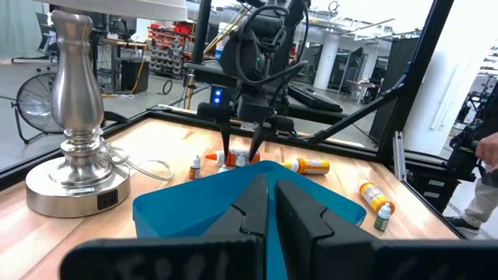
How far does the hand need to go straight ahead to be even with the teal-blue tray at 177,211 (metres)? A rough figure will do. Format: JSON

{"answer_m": 0.19}

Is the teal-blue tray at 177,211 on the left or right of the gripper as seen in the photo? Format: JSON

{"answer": "left"}

